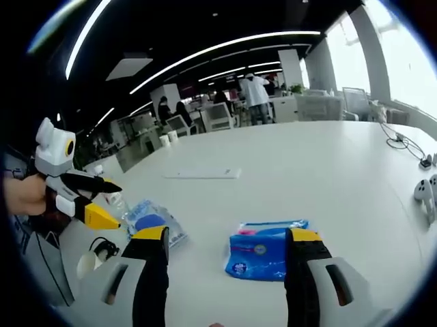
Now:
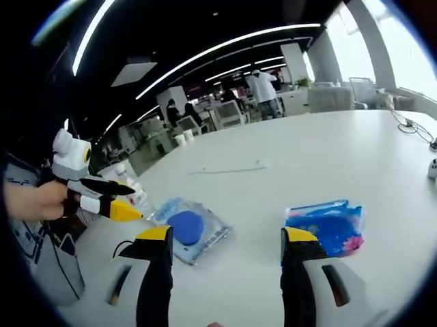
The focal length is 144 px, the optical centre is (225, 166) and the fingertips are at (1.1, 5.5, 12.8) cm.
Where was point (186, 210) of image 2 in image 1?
[153, 214]
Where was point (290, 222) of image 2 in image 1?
[235, 239]
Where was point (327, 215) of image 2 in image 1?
[275, 237]
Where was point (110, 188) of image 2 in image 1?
[94, 185]
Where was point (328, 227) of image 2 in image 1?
[274, 248]
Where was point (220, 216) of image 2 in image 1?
[181, 223]
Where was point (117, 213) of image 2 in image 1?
[91, 219]
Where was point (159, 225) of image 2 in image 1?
[130, 225]
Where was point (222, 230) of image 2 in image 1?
[179, 237]
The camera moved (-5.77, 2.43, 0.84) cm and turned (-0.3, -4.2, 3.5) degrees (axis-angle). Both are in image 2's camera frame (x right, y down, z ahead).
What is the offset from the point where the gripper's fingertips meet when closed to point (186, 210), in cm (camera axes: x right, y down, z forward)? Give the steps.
Match in image 1: (153, 214)
Lens distortion: too large to triangulate
Depth ≈ 32.5 cm
Right of the camera ≈ -9.3 cm
Down from the camera ≈ 10.8 cm
Offset = (right, down, depth) − fingertips = (-9.3, 10.8, 32.5) − (1.1, 5.5, 12.8) = (-10.4, 5.3, 19.7) cm
Between the fingers? no
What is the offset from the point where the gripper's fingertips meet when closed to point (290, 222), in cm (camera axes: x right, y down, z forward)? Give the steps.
Match in image 1: (235, 239)
Lens distortion: too large to triangulate
Depth ≈ 17.7 cm
Right of the camera ≈ 9.1 cm
Down from the camera ≈ 7.9 cm
Offset = (right, down, depth) − fingertips = (9.1, 7.9, 17.7) − (1.1, 5.5, 12.8) = (8.0, 2.4, 4.9) cm
Between the fingers? no
